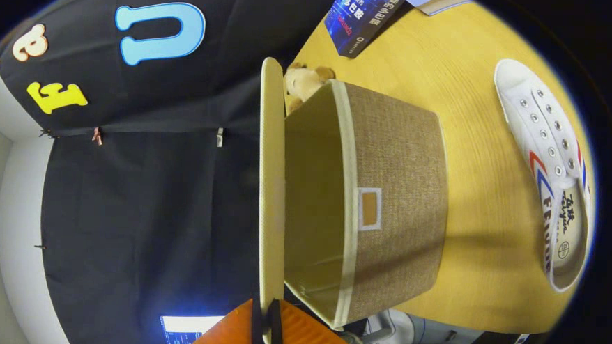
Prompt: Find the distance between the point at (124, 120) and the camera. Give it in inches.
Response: 37.9in.

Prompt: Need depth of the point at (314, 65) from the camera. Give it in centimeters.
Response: 62.7cm.

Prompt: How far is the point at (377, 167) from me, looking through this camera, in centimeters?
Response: 19.1cm.

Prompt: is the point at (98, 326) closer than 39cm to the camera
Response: No.

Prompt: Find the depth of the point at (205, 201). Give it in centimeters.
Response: 107.2cm.

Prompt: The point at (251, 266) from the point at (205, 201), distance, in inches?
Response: 17.7in.

